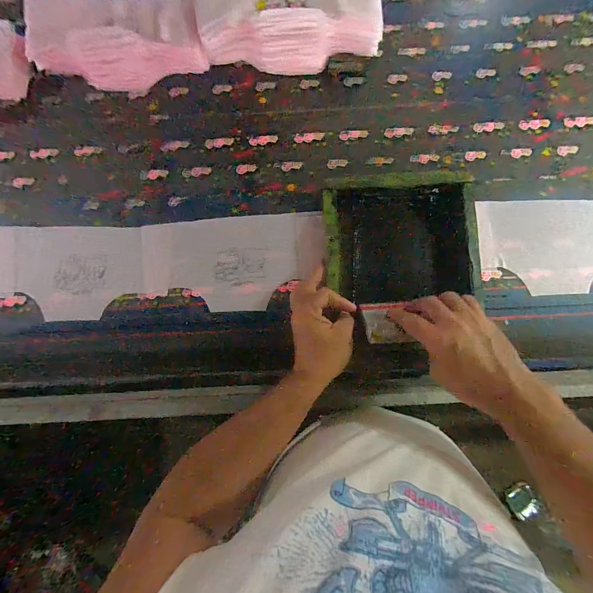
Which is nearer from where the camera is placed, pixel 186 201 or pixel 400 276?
pixel 400 276

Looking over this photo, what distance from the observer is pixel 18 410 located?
659 mm

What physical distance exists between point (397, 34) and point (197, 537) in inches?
31.62

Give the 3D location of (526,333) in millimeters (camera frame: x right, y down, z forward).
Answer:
(358, 55, 458)

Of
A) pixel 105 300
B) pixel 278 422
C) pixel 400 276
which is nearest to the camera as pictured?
pixel 278 422

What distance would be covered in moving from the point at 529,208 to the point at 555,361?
0.786 feet

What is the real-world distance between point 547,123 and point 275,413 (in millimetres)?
647

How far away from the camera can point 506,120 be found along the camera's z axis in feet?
1.608

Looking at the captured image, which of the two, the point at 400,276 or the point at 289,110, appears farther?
the point at 289,110

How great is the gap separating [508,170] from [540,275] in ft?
0.599

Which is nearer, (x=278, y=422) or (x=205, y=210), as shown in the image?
(x=278, y=422)

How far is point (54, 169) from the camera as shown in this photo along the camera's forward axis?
1.763ft

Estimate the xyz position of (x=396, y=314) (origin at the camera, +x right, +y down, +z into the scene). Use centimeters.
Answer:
(13.4, 2.3, 39.9)

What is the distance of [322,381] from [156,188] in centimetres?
42.0

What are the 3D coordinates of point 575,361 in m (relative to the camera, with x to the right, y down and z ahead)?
(0.419, 0.096, 0.441)

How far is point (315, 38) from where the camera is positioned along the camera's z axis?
1.514 ft

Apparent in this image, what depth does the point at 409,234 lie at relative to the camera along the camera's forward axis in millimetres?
460

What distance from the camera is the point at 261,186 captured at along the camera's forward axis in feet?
1.673

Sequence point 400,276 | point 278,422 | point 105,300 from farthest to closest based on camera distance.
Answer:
point 105,300
point 400,276
point 278,422

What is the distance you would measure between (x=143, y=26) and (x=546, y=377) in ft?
2.850

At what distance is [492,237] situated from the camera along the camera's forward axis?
1.532ft

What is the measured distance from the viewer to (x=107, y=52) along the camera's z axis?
521 millimetres

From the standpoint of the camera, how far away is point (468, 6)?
525 millimetres
